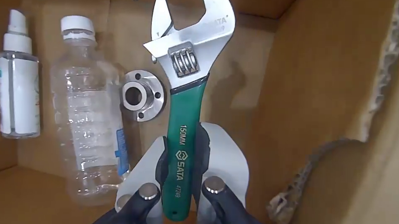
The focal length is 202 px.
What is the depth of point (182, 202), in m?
0.138
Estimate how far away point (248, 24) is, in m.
0.193
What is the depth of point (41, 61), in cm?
23.4
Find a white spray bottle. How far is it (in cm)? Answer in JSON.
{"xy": [18, 94], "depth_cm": 21.5}
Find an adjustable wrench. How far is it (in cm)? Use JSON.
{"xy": [192, 52], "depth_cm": 9.6}
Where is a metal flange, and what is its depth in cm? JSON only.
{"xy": [144, 94], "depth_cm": 20.3}
